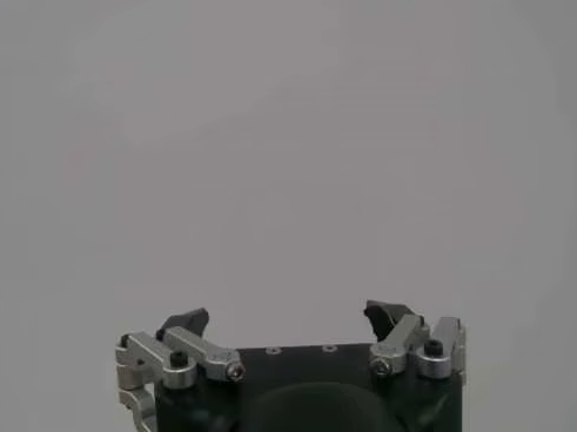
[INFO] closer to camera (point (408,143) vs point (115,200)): Point (408,143)
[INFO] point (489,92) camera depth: 422 millimetres
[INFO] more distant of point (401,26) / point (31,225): Point (31,225)
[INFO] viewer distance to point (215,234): 466 millimetres
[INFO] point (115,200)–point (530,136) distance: 498 millimetres
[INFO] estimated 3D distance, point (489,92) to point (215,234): 341 millimetres
